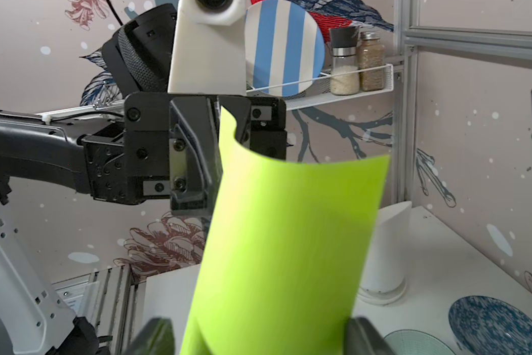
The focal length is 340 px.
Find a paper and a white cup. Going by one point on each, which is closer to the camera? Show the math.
Paper: pixel (286, 354), depth ~ 8.4 cm
White cup: pixel (383, 274), depth ~ 60.6 cm
Compare the depths: 8.4 < 60.6
Closer to the camera: paper
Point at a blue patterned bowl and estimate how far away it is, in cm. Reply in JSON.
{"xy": [502, 343], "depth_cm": 52.3}
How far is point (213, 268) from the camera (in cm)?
9.3
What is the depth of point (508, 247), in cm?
66.5
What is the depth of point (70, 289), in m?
0.764
